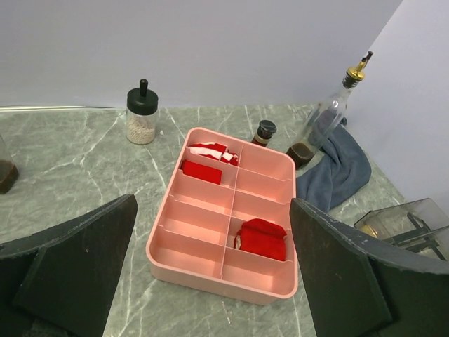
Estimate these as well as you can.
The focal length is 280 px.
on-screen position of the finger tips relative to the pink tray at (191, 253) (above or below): above
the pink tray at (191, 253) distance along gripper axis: 4.3 in
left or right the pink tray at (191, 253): left
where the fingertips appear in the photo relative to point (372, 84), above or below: below
